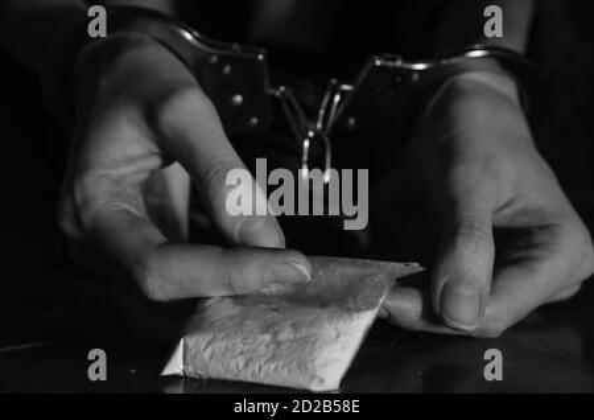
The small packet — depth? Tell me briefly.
The camera is separated from the small packet by 45.8 cm.
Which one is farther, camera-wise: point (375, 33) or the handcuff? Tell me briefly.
Of the pair point (375, 33) and the handcuff, the one farther out is point (375, 33).
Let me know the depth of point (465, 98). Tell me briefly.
Point (465, 98) sits 59.0 cm from the camera.
